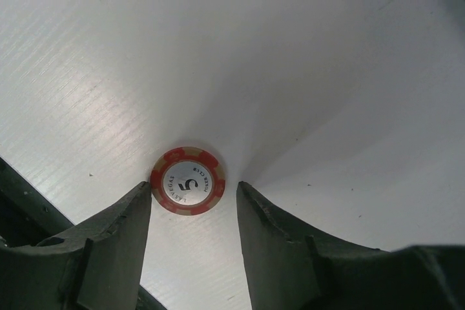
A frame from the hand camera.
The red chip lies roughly 0.7 cm from the fingertips.
